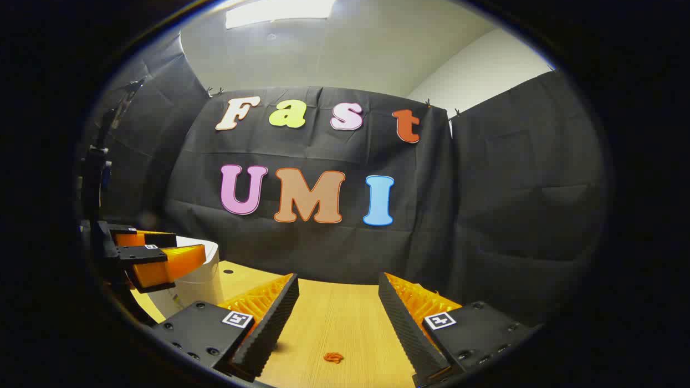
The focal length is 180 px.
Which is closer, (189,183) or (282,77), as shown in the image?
(189,183)

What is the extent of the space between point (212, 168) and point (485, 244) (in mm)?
1703

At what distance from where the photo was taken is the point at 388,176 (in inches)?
40.44

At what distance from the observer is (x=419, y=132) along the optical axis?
1.121 m

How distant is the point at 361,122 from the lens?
1086mm

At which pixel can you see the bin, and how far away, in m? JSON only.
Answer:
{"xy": [201, 284], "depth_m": 0.213}

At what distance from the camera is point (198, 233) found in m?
0.833

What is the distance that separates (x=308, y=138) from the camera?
103.0cm

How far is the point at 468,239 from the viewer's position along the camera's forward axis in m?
0.888

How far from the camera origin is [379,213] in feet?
3.207

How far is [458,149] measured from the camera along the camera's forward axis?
1092mm

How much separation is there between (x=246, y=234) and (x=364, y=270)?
69.4 centimetres

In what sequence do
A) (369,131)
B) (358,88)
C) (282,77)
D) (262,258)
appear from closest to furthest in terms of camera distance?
(262,258), (369,131), (282,77), (358,88)

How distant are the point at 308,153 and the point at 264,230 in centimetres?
54.5

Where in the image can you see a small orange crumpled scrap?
(333, 357)

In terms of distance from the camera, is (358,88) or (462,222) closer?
(462,222)

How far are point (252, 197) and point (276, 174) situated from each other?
199mm

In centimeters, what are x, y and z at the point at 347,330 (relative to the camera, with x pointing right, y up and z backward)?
(1.2, -49.5, -43.2)

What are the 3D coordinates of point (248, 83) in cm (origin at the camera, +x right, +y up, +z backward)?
(-121.8, 167.5, -169.2)
